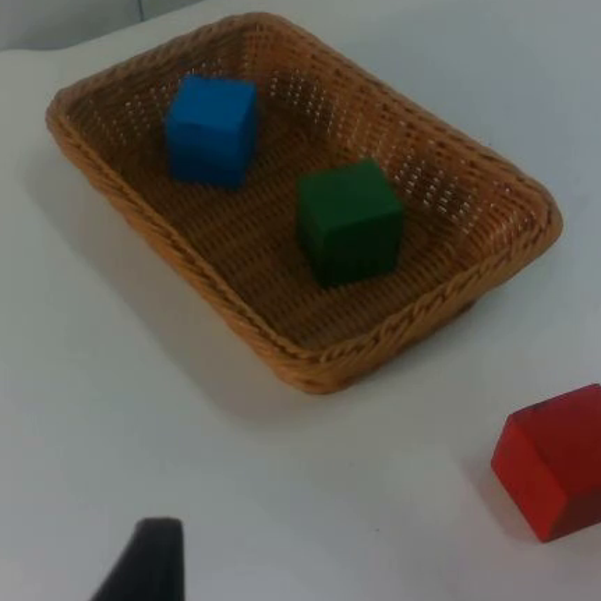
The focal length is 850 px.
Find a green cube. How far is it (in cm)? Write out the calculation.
Location: (350, 214)
Edges: (336, 168), (365, 278)
Apparent size = √((365 − 336)² + (278 − 168)²) = 114 px
Physical size ≈ 6.7 cm
Depth = focal length × physical size / apparent size = 850 × 6.7 / 114 = 50.0 cm
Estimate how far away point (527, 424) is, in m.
0.405
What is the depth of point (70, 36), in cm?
75.3
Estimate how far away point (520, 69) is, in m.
0.665
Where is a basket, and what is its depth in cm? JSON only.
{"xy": [481, 219], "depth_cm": 51.2}
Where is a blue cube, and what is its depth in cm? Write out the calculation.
Location: (211, 119)
Edges: (206, 182), (216, 80)
Apparent size = √((216 − 206)² + (182 − 80)²) = 102 px
Physical size ≈ 6.7 cm
Depth = focal length × physical size / apparent size = 850 × 6.7 / 102 = 55.8 cm
